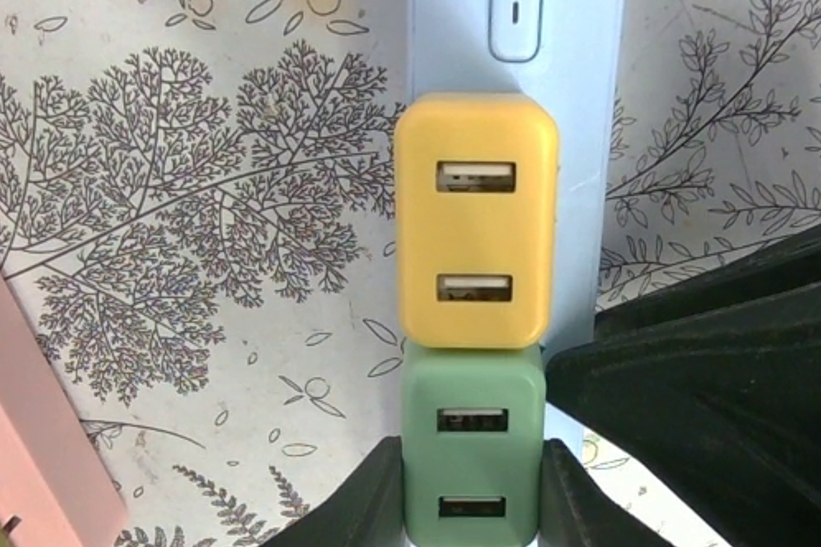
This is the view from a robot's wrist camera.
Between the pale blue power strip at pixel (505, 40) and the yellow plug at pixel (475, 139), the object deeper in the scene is the pale blue power strip.
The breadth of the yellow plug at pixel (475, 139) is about 0.025 meters.
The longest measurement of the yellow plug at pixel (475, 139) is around 0.040 meters.
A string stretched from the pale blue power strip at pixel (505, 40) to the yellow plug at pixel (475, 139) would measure 0.045 meters.
